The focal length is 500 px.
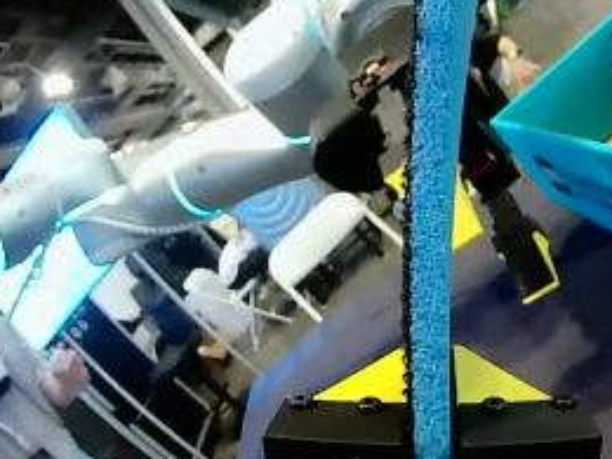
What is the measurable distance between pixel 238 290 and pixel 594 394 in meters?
3.913

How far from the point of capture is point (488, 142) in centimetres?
28.0

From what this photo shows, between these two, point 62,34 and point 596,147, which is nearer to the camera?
point 596,147

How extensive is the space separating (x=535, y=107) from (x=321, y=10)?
1.162 feet

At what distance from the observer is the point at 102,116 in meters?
7.112

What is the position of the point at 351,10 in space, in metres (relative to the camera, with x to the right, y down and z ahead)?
(0.026, -0.146, 0.309)

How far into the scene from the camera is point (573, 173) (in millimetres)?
428

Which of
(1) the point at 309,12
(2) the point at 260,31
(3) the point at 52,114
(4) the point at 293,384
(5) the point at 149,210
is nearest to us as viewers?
(1) the point at 309,12

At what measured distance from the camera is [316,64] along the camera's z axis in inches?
15.29

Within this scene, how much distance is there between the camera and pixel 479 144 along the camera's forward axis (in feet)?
0.921

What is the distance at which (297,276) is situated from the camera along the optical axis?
1.876m

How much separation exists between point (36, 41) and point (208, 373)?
17.559 feet

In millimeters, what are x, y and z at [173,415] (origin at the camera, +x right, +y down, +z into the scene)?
(-899, 1182, 2959)

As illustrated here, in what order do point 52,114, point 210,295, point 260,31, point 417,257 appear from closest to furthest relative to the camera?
1. point 417,257
2. point 260,31
3. point 52,114
4. point 210,295

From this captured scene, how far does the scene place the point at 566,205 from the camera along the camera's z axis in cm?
54.6

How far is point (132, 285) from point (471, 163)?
12.435 feet

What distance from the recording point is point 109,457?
8.636 feet

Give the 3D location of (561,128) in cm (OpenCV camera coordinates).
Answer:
(33.4, -13.1, 58.0)

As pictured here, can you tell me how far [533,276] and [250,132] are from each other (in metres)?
0.349

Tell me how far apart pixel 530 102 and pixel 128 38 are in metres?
7.306

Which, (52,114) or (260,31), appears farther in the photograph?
(52,114)

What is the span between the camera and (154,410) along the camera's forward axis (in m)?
2.843

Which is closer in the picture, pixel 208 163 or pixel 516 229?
pixel 516 229
